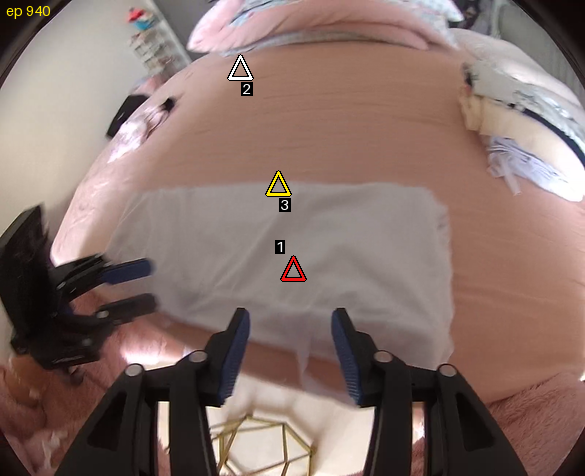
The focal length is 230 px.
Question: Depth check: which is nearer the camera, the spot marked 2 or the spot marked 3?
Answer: The spot marked 3.

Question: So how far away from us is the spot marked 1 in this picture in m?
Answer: 0.173 metres.

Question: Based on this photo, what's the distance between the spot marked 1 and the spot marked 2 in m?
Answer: 0.667 metres.

